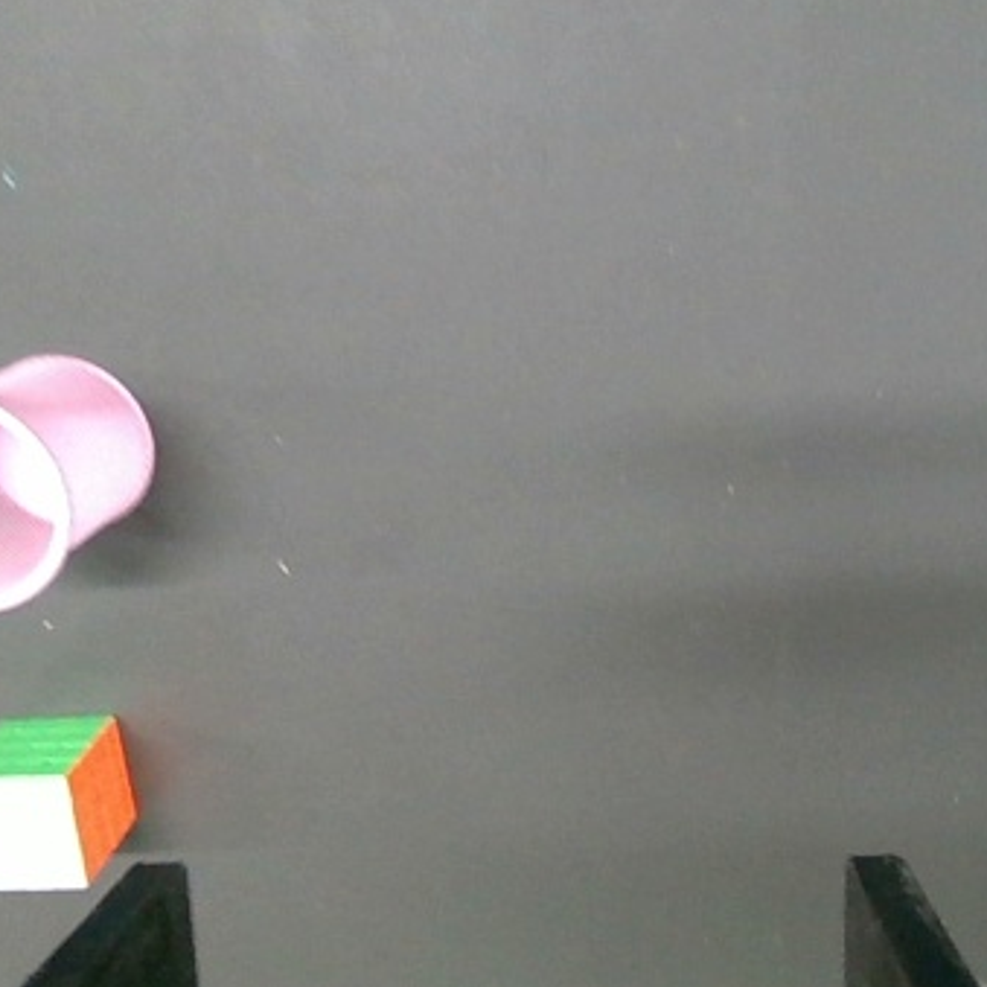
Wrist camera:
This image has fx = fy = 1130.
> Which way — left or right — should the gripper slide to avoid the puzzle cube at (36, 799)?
right
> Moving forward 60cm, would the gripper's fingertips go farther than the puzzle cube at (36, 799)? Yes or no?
Yes.
